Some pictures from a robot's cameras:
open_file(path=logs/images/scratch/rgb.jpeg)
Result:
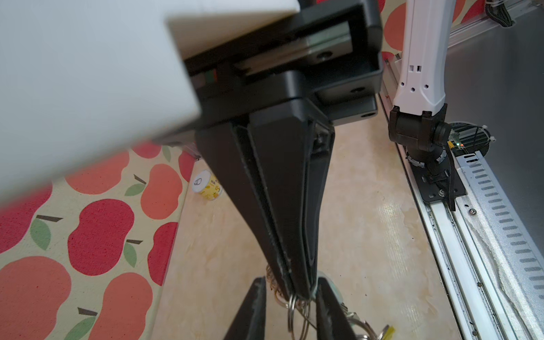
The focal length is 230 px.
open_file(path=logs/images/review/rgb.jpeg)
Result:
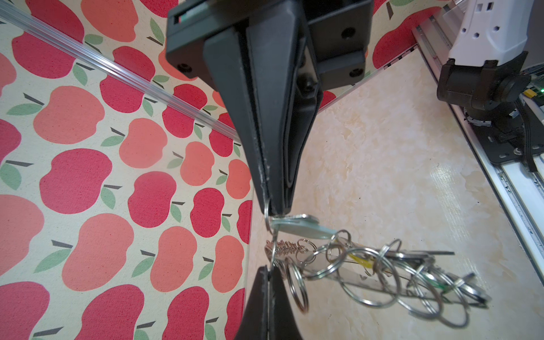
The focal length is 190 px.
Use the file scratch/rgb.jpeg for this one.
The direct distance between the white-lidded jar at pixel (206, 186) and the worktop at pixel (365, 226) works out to forty-seven centimetres.
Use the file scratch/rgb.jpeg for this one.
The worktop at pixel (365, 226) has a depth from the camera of forty-seven centimetres.
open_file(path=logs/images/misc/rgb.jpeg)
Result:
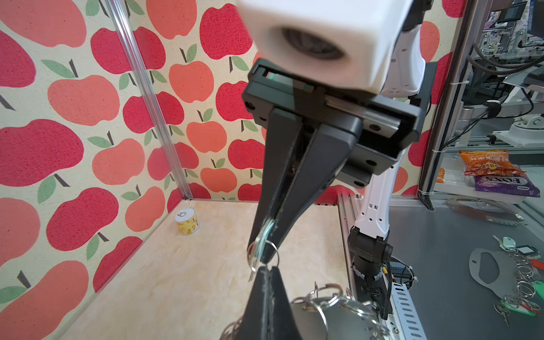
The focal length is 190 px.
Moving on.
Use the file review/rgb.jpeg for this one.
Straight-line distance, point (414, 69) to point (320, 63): fifty-five centimetres.
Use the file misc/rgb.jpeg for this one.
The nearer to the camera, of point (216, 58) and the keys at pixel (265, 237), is the keys at pixel (265, 237).
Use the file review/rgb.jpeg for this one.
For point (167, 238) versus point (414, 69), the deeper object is point (167, 238).
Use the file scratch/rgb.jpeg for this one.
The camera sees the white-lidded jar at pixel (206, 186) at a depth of seventy-three centimetres.
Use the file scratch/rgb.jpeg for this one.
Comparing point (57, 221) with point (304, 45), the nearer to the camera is point (304, 45).
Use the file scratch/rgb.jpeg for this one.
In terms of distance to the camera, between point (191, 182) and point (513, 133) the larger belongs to point (191, 182).
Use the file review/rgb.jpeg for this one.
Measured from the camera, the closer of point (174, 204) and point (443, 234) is point (443, 234).
